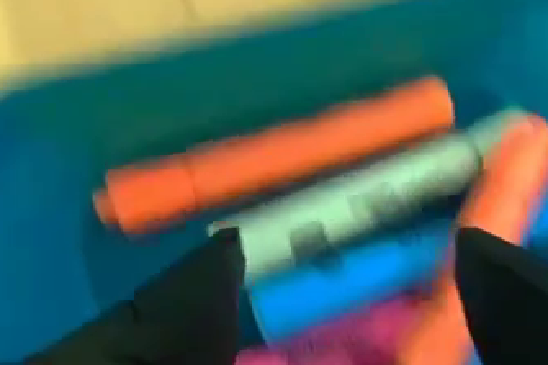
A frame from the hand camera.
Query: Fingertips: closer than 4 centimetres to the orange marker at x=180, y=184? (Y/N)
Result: N
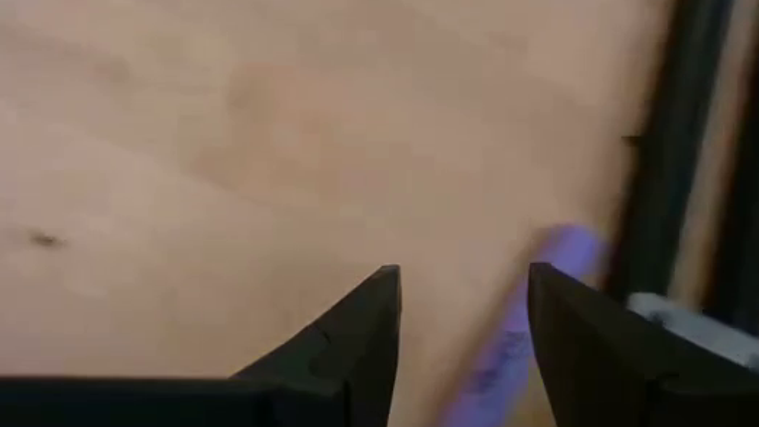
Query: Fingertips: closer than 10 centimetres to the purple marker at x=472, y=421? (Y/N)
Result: Y
